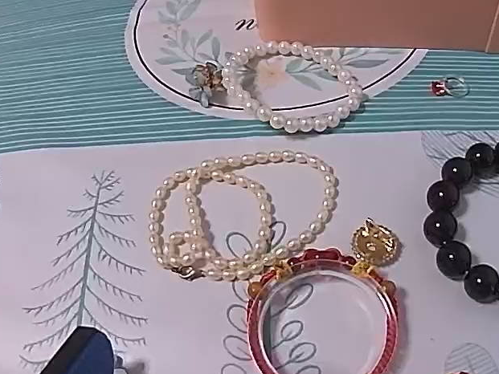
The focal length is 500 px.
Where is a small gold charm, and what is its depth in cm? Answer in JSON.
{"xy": [374, 241], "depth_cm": 21.1}
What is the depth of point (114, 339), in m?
0.19
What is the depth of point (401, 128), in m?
0.25
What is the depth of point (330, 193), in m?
0.23
